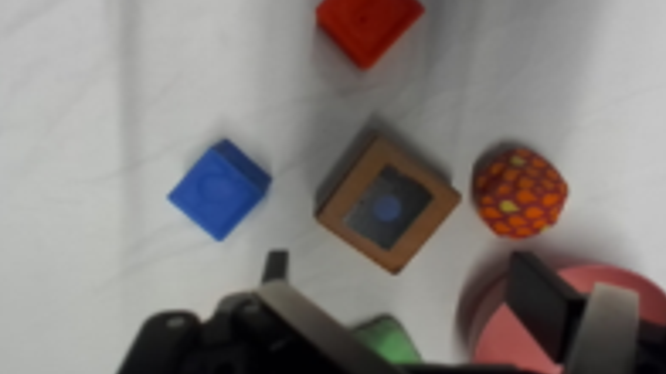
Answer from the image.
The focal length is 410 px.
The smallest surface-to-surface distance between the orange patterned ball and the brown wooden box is 1.8cm.
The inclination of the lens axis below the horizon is 78 degrees.
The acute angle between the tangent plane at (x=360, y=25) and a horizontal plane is 5 degrees.
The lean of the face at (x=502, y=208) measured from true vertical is 58 degrees.
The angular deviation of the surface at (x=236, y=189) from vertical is 89 degrees.
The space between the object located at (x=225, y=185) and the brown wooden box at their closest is 4.5cm.
